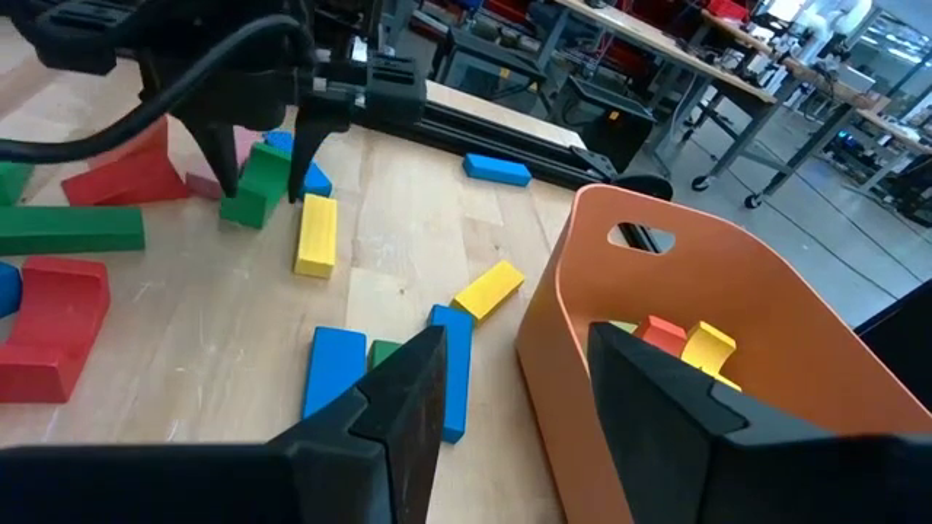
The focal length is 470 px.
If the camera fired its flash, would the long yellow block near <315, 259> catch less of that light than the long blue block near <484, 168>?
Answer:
no
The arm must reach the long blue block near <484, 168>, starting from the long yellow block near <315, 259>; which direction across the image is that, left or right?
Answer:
right
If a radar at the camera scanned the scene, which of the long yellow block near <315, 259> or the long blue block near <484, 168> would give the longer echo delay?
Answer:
the long blue block
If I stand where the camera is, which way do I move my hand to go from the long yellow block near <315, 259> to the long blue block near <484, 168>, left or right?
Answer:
right
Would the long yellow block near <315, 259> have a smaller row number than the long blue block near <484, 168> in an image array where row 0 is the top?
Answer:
no
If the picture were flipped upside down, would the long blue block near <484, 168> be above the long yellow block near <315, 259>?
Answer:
no
